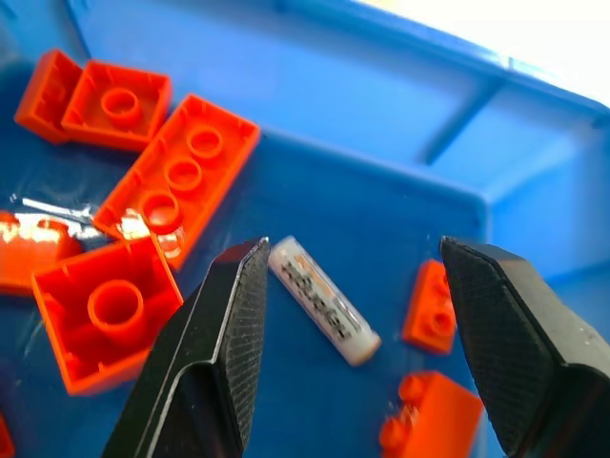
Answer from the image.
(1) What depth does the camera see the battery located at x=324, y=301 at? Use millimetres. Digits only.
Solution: 129
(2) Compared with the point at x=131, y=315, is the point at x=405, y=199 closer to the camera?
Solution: No
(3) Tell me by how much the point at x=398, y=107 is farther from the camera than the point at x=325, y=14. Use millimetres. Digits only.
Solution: 24
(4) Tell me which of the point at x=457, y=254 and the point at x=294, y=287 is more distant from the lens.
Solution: point at x=294, y=287
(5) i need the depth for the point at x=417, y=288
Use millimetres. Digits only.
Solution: 143
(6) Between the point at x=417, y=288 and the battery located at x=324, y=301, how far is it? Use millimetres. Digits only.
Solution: 39
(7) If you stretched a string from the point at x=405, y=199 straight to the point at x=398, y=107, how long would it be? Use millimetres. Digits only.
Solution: 41
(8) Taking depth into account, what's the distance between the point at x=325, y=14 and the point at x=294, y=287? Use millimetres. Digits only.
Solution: 86
